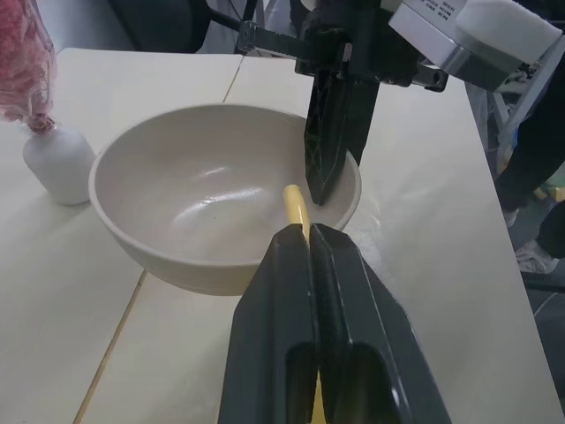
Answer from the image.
How far back from the lens is point (334, 77)? Report lengths in millimeters. Answer in JSON. Answer: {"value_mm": 166}
How far back from the lens is point (160, 195)? Report lengths in millimeters. Answer in JSON. Answer: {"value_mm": 211}
How far back from the lens is point (449, 39)? Report lengths in millimeters. Answer in JSON. Answer: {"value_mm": 106}
How far back from the lens is point (305, 66)? Report lengths in millimeters. Answer in JSON. Answer: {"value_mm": 174}
How far back from the lens is point (515, 21)? Report lengths in millimeters. Answer in JSON. Answer: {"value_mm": 99}
How far back from the lens is point (200, 190)? Report lengths in millimeters. Answer in JSON. Answer: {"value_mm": 226}
